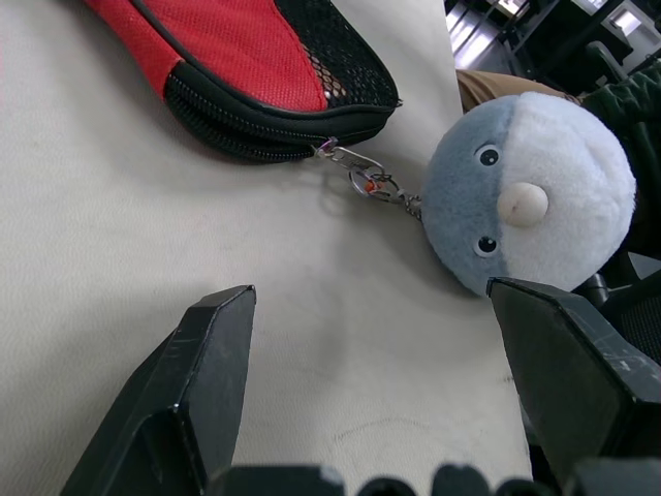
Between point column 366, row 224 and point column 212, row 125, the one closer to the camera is point column 212, row 125.
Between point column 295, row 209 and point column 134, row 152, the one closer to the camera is point column 134, row 152.
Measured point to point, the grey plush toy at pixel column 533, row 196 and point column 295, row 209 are 8.7 centimeters apart.
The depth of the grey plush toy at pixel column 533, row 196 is 14.4 centimeters.
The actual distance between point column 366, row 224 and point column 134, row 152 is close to 9.1 centimeters.
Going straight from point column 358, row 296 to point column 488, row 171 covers 6.8 centimeters.
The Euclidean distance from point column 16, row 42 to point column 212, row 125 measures 6.9 centimeters.
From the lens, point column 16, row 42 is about 13.4 centimeters away.
